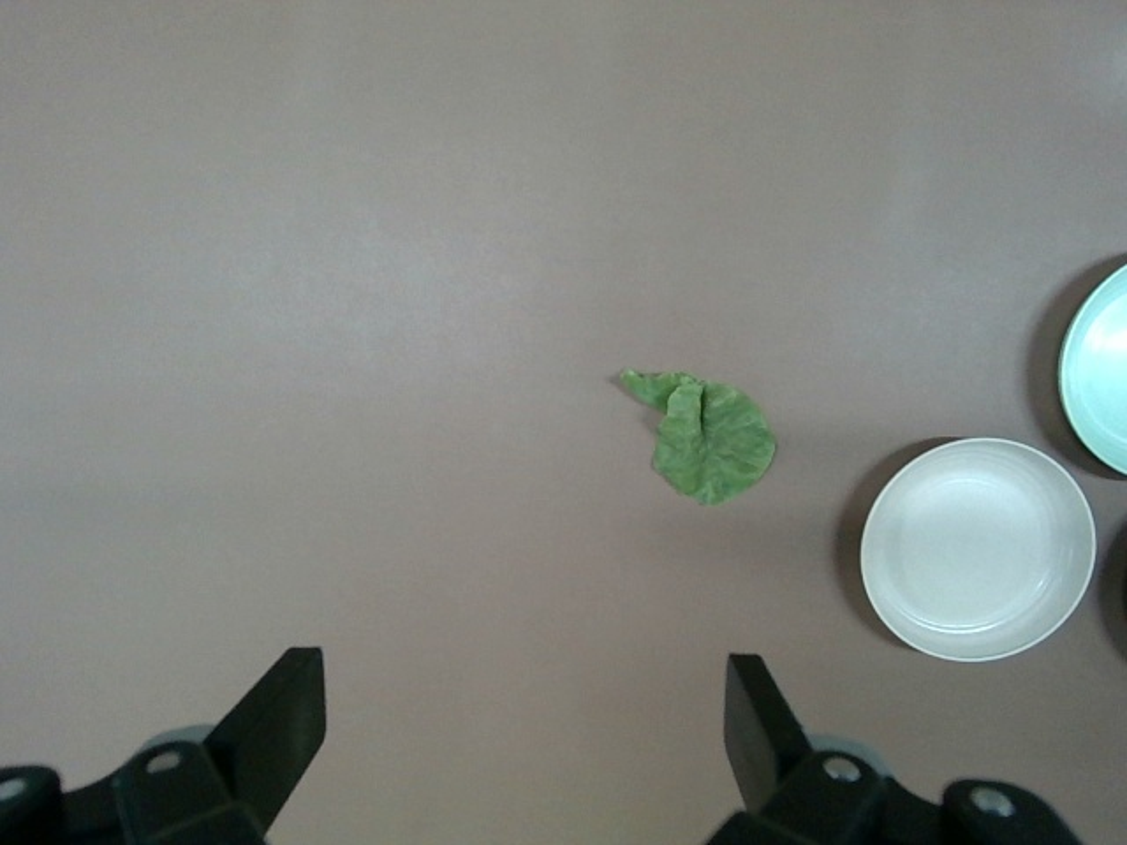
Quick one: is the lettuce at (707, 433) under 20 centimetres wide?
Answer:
yes
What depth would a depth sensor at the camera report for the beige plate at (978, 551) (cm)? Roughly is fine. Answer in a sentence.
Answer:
In camera coordinates, the beige plate at (978, 551) has a depth of 60 centimetres.
